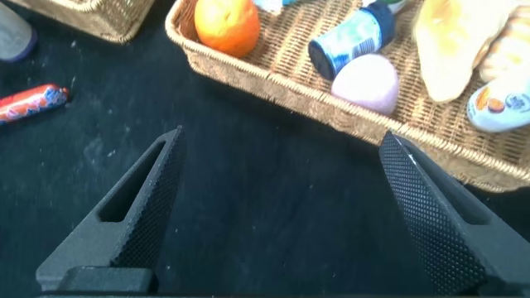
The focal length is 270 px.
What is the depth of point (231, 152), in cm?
31.7
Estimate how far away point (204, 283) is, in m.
0.288
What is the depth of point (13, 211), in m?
0.334
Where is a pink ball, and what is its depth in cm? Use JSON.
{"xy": [365, 85], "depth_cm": 25.2}
